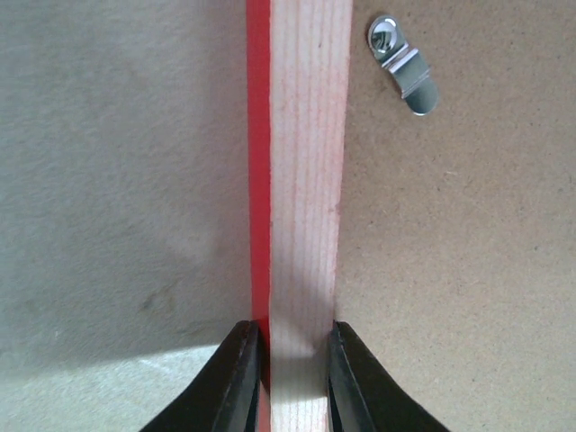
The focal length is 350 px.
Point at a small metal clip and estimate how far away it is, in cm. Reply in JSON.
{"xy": [402, 60], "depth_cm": 8.0}
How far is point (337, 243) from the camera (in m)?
0.075
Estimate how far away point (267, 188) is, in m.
0.069
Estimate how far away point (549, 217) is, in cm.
11.1
